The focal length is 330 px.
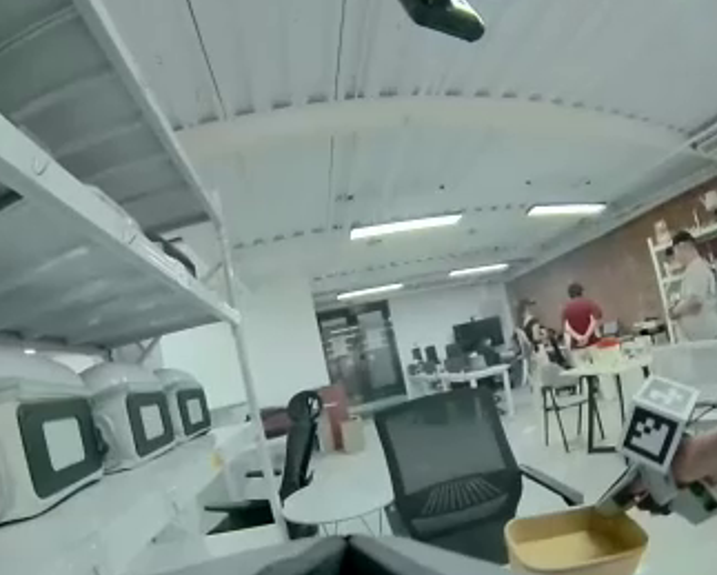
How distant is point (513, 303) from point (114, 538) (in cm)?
600.8

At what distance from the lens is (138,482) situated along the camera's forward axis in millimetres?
419

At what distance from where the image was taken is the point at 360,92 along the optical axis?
2211 mm

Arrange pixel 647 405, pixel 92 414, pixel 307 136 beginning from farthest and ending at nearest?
1. pixel 307 136
2. pixel 92 414
3. pixel 647 405

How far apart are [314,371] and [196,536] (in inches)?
154.00

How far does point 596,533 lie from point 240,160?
2.877 m

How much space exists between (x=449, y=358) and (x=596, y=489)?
305.1cm

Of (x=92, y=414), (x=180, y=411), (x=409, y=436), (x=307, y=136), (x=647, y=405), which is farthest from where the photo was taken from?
(x=307, y=136)

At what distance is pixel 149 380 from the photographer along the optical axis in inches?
29.40

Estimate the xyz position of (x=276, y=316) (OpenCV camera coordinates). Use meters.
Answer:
(-1.233, 0.408, 4.964)

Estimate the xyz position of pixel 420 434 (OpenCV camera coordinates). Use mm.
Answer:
(239, 537, 1154)

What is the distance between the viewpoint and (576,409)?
11.657 ft

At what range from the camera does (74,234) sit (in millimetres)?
405

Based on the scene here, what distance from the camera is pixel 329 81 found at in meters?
2.058

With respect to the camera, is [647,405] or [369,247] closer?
[647,405]

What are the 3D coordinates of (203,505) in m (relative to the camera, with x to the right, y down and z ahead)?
(-0.765, 1.022, 1.291)

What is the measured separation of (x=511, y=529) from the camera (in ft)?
1.107

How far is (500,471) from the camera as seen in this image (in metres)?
1.047

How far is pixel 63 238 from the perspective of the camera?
402mm

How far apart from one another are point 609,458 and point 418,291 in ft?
11.660

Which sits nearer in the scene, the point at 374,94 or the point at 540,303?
the point at 374,94

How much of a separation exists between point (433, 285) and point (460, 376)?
1579mm

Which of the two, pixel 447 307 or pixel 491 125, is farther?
pixel 447 307
